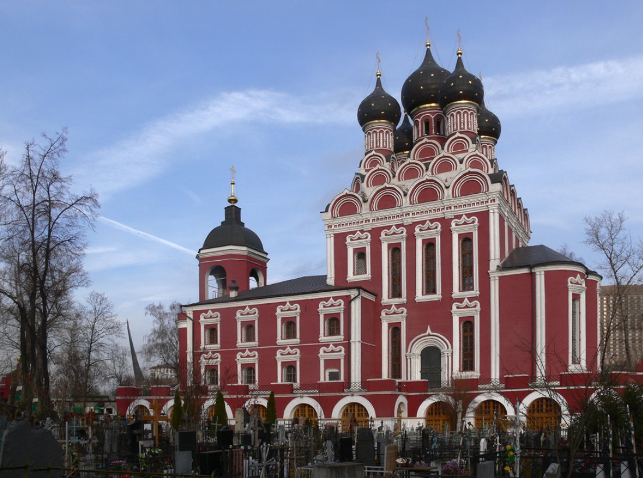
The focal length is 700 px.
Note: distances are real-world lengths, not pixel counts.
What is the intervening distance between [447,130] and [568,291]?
1030 centimetres

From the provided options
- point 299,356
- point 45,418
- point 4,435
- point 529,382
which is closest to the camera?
point 4,435

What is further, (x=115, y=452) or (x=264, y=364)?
(x=264, y=364)

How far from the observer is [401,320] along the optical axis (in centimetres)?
3111

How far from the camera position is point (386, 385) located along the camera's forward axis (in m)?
27.8

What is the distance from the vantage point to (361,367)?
1195 inches

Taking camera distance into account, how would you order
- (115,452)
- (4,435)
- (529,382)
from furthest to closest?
1. (529,382)
2. (115,452)
3. (4,435)

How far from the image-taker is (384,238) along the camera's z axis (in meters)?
32.1

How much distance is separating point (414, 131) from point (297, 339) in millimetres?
12441

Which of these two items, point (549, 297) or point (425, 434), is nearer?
point (425, 434)

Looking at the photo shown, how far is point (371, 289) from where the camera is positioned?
105 ft

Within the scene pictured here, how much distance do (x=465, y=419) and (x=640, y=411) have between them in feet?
41.1

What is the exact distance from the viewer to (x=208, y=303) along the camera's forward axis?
35125mm

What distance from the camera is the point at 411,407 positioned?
28.4 metres

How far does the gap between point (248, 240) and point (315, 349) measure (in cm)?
1218

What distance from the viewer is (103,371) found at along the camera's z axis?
167ft

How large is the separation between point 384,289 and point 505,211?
6.43 meters

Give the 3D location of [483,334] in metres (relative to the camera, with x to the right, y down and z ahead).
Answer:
(6.74, 3.97, 29.12)

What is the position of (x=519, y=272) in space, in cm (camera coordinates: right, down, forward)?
(811, 138, 2869)

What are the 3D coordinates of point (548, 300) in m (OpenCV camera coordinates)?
(9.01, 2.43, 27.86)

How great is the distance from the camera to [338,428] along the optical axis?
27609 millimetres

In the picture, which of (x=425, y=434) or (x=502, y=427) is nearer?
(x=425, y=434)

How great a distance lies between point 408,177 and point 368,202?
235 cm
